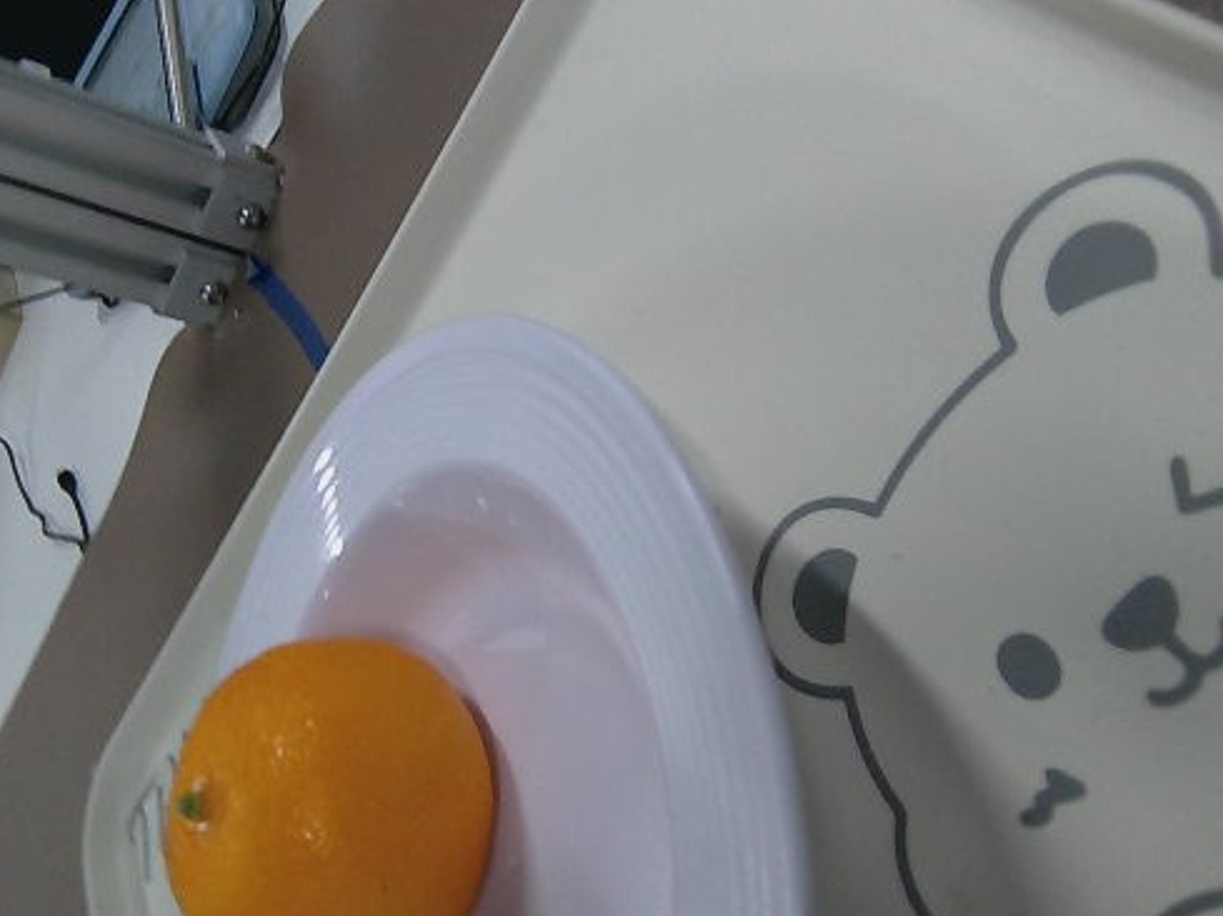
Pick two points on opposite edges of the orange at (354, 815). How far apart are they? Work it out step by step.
Physical size: about 5.8 cm
Opposite edges: (168, 815), (493, 815)
Size in pixels = 493 - 168 = 325 px
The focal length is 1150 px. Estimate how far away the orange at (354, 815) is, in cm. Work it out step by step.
Distance from the camera = focal length * physical size / size in pixels = 1150 * 5.8 / 325 = 20.5 cm
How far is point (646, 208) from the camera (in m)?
0.252
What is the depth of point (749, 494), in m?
0.213
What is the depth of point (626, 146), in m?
0.261
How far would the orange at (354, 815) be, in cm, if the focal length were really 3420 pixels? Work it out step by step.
Distance from the camera = focal length * physical size / size in pixels = 3420 * 5.8 / 325 = 61.0 cm
